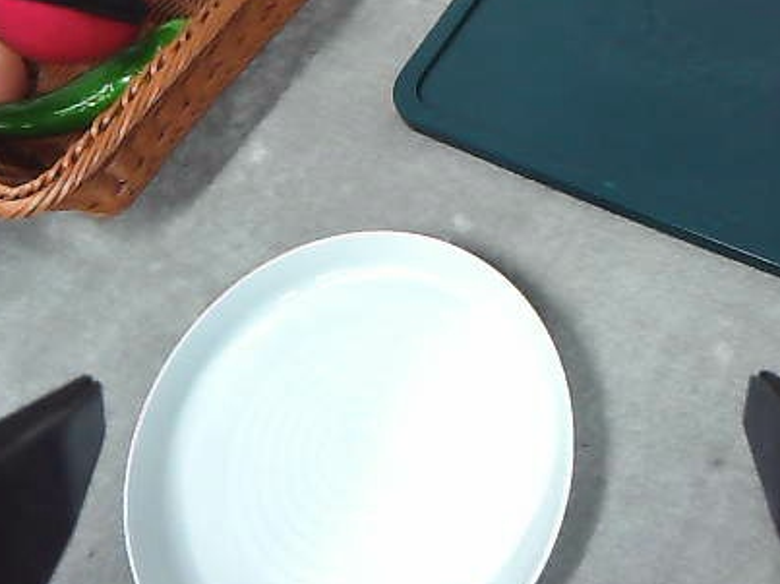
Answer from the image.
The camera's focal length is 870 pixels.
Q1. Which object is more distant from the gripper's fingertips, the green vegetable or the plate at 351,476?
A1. The green vegetable

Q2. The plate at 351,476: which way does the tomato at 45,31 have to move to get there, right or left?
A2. Right

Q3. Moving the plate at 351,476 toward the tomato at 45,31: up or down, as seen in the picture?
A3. Up

